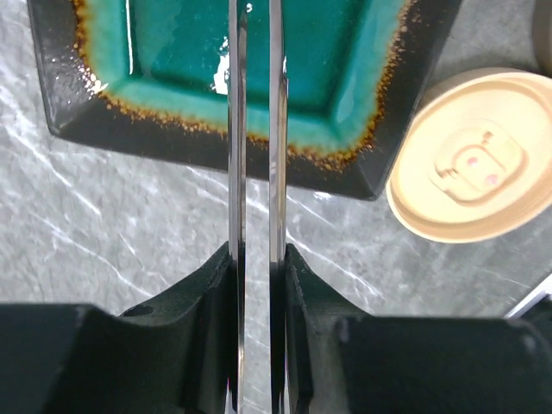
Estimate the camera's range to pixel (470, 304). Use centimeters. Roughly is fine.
Approximately 30 centimeters.
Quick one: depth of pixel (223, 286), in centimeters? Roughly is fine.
I'd say 11 centimeters.
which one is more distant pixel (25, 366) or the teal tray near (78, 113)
The teal tray near (78, 113) is deeper.
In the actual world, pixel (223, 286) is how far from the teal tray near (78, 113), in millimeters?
I'd say 154 millimeters.
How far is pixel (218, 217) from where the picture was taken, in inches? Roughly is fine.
It's about 10 inches away.
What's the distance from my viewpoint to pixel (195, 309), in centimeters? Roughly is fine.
The depth is 8 centimeters.
